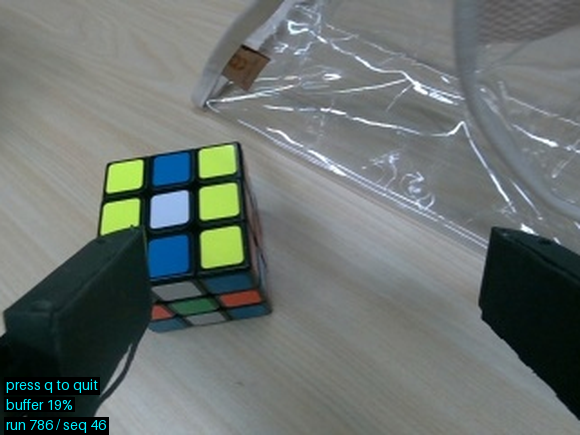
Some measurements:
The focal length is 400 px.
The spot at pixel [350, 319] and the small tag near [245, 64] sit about 0.149 m from each other.
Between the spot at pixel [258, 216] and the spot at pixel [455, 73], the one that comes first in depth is the spot at pixel [258, 216].
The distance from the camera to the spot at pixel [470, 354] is 0.164 m.
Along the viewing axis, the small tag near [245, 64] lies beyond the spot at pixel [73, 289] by 0.156 m.
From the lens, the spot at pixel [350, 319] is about 0.175 m away.
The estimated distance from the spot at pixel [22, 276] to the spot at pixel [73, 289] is 0.167 m.
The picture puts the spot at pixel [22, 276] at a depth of 0.198 m.
